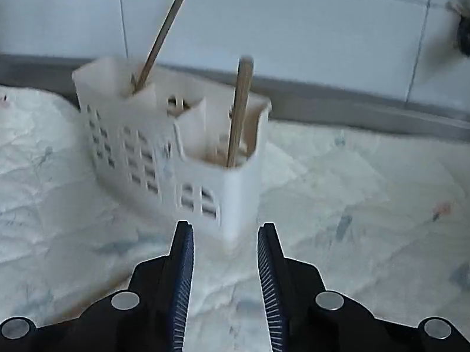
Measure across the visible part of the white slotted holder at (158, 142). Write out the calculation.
True span: about 14.5 cm
Opposite edges: (145, 213), (187, 74)
Apparent span = sqrt((187 - 145)^2 + (213 - 74)^2) = 145 px
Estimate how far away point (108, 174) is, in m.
0.383
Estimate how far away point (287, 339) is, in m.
0.071
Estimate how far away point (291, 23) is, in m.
0.349
